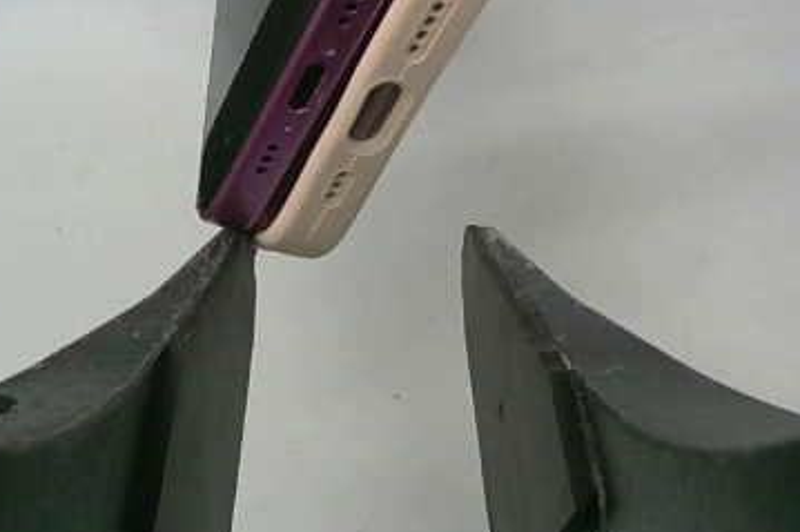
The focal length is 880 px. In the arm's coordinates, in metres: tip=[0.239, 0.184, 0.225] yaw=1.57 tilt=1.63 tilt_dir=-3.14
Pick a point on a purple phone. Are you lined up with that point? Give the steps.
Purple phone: at (259, 159)
Where the gripper would land if it went straight down: (359, 241)
Offset right in the image: about -0.017 m
Offset up in the image: about 0.001 m
Image right, in the arm's axes = (cos(yaw), sin(yaw)) = (cos(1.57), sin(1.57)) = (0.001, 1.000)
Image up, in the arm's axes = (-sin(yaw), cos(yaw)) = (-1.000, 0.001)
Move = offset right * image right + offset up * image up = -0.017 * (0.001, 1.000) + 0.001 * (-1.000, 0.001) = (-0.001, -0.017) m
Goal = tip + move = (0.239, 0.184) + (-0.001, -0.017) = (0.238, 0.167) m
Distance to move = sqrt((-0.001)^2 + (-0.017)^2) = 0.017 m
Lined up (within 0.02 m)? 0.017 < 0.02, so yes
